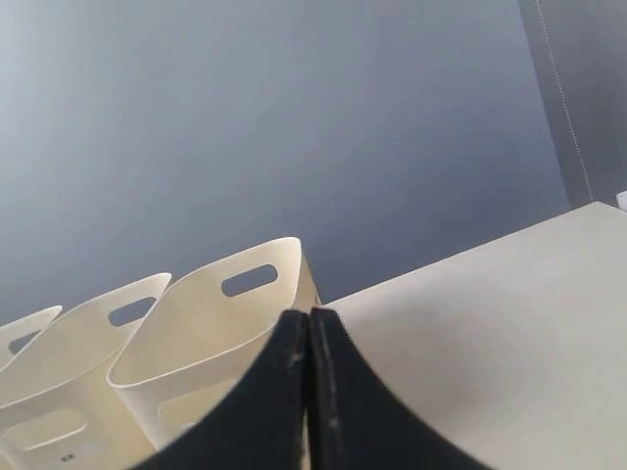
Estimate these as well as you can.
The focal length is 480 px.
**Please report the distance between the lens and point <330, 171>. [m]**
0.989 metres

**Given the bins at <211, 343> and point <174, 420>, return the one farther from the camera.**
The bins at <211, 343>

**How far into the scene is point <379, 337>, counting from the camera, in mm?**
572 millimetres

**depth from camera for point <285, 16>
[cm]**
90.1 centimetres

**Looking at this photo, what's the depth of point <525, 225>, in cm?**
104.3 centimetres

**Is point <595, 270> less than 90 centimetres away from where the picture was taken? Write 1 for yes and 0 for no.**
1

